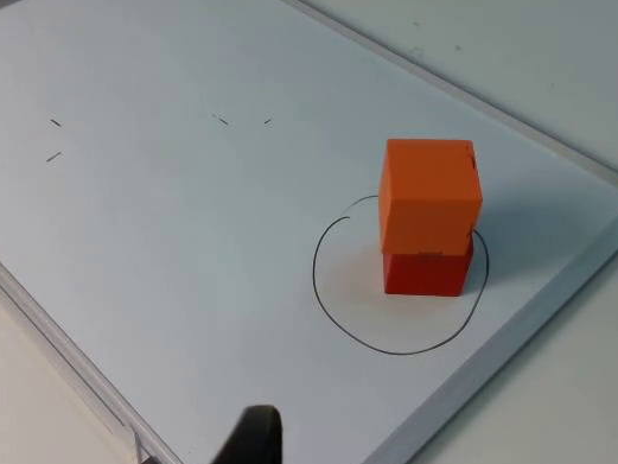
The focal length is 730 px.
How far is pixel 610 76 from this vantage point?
0.647 metres

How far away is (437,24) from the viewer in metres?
0.705

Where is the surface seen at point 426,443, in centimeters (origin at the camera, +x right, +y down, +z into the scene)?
(6.7, 12.0, 41.2)

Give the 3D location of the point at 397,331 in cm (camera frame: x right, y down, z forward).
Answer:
(5.6, 6.3, 45.9)

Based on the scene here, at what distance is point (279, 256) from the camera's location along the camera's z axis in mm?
500

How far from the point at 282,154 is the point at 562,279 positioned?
8.92 inches

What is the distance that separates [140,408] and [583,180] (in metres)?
0.360

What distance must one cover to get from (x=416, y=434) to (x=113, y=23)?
0.484 meters

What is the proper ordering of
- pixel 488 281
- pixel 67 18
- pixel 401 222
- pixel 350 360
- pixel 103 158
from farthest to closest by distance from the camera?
pixel 67 18 > pixel 103 158 > pixel 488 281 > pixel 350 360 > pixel 401 222

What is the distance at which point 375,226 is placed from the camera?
51.9cm

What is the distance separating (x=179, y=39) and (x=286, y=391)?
37.8cm

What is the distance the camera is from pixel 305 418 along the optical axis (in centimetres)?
42.0

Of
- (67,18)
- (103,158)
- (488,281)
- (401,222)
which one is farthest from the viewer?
(67,18)

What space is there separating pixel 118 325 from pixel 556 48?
0.469 m

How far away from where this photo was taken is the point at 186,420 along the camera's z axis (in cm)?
42.0

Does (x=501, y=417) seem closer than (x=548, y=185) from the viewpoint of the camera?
Yes

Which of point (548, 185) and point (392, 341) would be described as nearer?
point (392, 341)

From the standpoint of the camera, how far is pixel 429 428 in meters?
0.415

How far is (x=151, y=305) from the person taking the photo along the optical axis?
0.474 metres

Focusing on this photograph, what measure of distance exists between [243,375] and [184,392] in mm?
36

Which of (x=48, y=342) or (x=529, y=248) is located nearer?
(x=48, y=342)

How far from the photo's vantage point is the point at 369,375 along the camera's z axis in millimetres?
438

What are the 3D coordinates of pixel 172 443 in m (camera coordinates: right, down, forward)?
(-0.077, 0.119, 0.410)
